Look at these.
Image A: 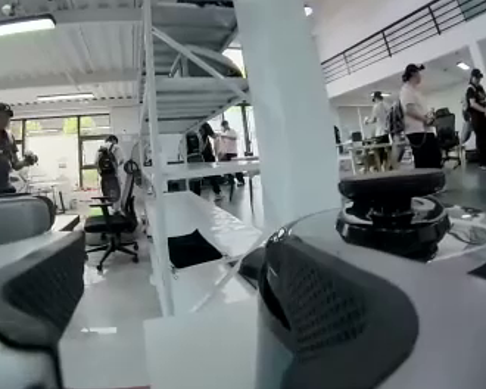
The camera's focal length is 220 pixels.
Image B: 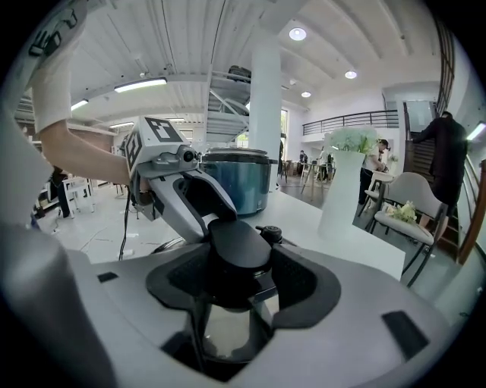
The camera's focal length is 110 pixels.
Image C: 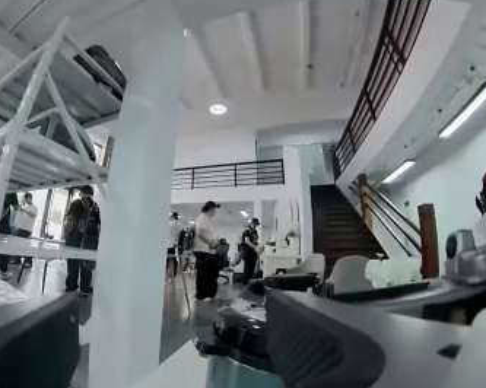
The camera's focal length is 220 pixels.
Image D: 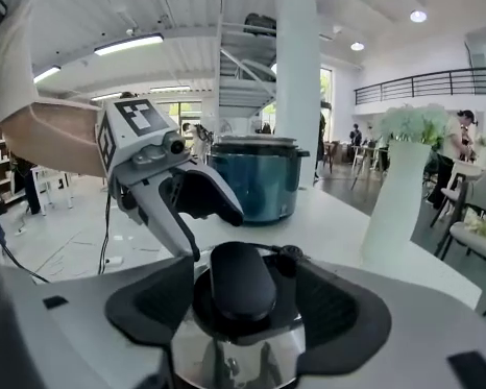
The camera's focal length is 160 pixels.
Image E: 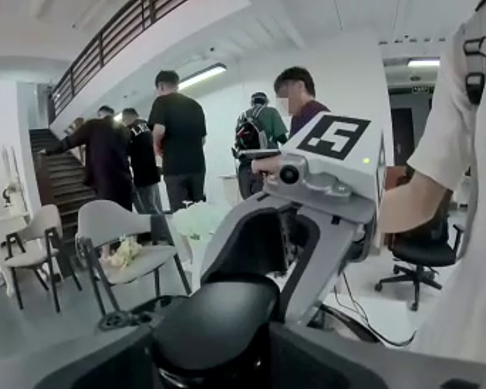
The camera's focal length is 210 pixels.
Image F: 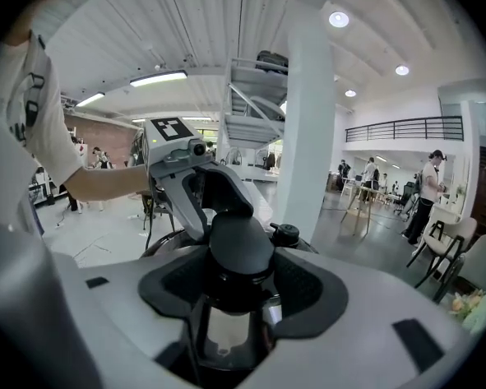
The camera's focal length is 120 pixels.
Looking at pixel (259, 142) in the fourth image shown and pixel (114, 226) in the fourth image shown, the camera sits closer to pixel (259, 142) in the fourth image shown.
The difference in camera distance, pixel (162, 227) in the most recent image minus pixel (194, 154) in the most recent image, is 62.7 in.
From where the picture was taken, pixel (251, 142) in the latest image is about 73.5 in away.
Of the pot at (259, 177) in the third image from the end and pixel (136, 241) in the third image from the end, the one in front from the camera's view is the pot at (259, 177) in the third image from the end.
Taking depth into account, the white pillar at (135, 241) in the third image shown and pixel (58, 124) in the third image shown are 24.5 in apart.
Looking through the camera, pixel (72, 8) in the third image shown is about 43.2 in away.
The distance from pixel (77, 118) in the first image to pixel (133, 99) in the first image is 53.1 in.
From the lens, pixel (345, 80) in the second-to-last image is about 101.0 in away.
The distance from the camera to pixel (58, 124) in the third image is 27.8 in.
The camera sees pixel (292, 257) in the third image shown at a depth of 105.8 in.
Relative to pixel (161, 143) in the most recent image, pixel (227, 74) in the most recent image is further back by 20.7 in.
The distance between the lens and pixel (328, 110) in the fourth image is 208.3 in.
